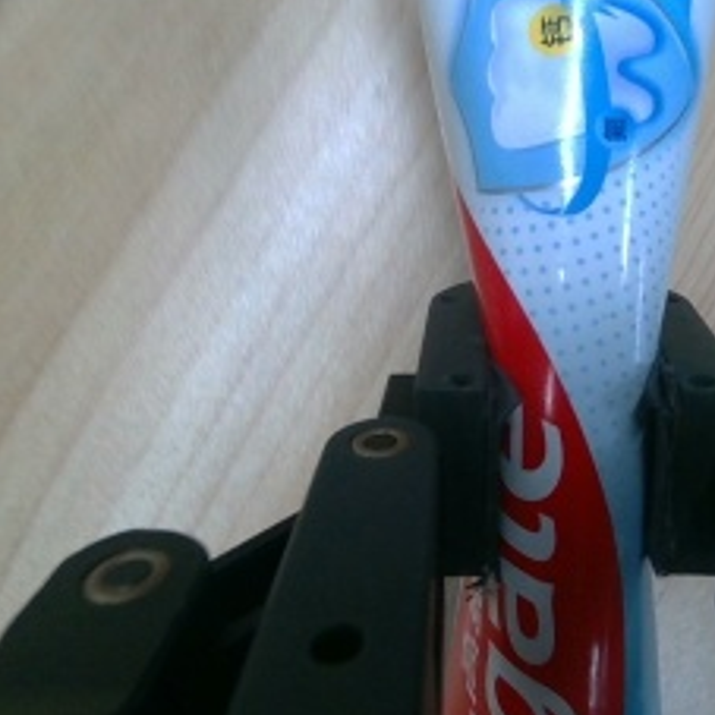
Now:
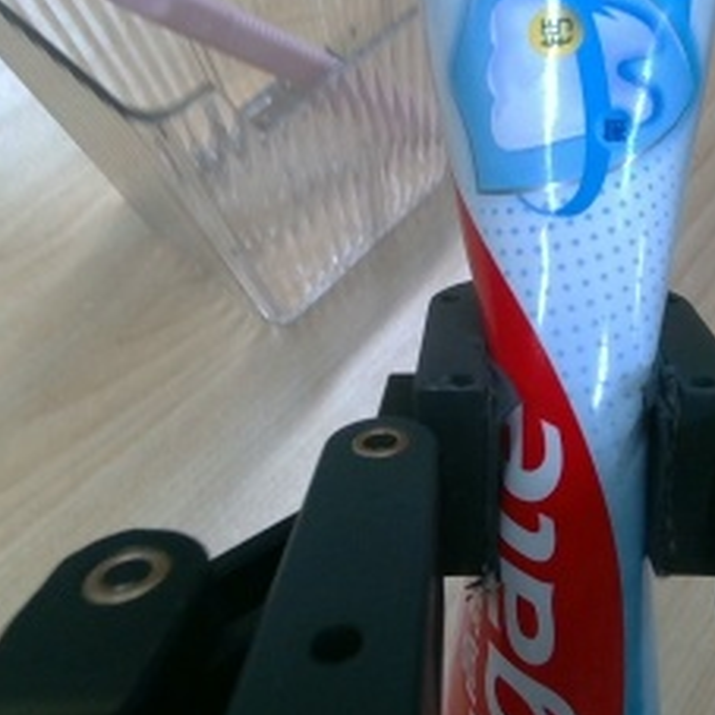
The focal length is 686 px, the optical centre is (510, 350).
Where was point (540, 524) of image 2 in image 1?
moved
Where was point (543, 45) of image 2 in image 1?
moved
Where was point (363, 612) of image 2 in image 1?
on the gripper
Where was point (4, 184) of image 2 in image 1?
out of view
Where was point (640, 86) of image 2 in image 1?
moved
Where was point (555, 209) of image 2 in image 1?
moved
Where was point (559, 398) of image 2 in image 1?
moved
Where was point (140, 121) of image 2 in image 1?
out of view
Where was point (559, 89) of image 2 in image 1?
moved
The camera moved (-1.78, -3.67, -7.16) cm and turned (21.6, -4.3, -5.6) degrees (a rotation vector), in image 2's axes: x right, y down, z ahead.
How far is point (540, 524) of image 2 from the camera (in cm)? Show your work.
Same point in image 1: it moved, so can't triangulate
Estimated depth ≈ 8.6 cm
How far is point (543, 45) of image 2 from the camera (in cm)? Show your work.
Same point in image 1: it moved, so can't triangulate
Estimated depth ≈ 7.7 cm
